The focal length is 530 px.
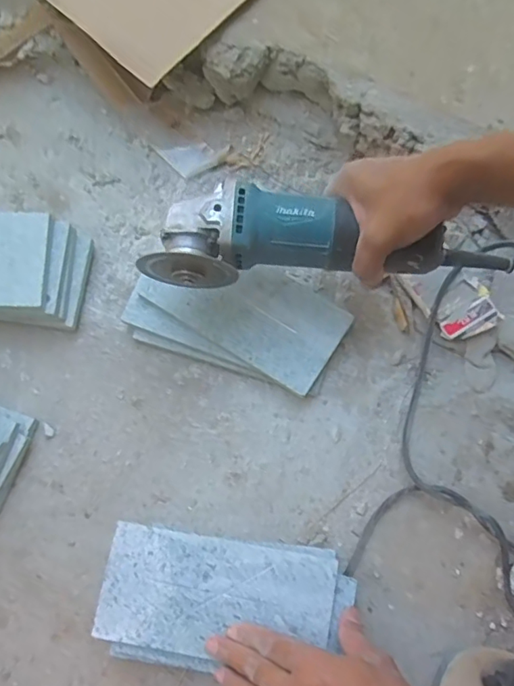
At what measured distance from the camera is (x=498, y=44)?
22.44 inches

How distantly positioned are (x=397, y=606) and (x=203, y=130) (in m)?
0.546

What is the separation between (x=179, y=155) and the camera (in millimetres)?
626

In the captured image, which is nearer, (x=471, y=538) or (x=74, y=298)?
(x=471, y=538)

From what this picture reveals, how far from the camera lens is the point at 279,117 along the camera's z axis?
62.9cm

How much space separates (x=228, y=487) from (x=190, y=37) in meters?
0.443

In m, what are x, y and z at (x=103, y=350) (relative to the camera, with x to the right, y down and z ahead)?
(-0.160, 0.012, 0.569)

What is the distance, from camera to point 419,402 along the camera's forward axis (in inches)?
21.05

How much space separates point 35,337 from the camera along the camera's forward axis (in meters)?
0.575

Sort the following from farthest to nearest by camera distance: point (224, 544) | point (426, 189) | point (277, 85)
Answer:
point (277, 85), point (224, 544), point (426, 189)

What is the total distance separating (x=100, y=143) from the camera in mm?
636

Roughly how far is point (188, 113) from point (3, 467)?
0.426 meters

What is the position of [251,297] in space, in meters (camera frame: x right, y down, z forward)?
(-0.004, -0.043, 0.551)

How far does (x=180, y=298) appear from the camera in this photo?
1.797 feet

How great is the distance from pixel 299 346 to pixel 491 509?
250mm

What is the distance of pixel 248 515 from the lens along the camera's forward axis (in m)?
0.509

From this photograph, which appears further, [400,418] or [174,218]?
[400,418]

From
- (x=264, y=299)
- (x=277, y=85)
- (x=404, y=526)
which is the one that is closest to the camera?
(x=404, y=526)

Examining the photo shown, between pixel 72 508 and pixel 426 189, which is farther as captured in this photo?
pixel 72 508

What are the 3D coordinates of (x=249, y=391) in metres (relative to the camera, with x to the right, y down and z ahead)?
(-0.007, 0.053, 0.550)

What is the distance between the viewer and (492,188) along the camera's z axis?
1.290 ft

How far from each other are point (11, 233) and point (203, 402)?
0.251 m

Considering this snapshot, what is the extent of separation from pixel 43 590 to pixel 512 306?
21.65 inches
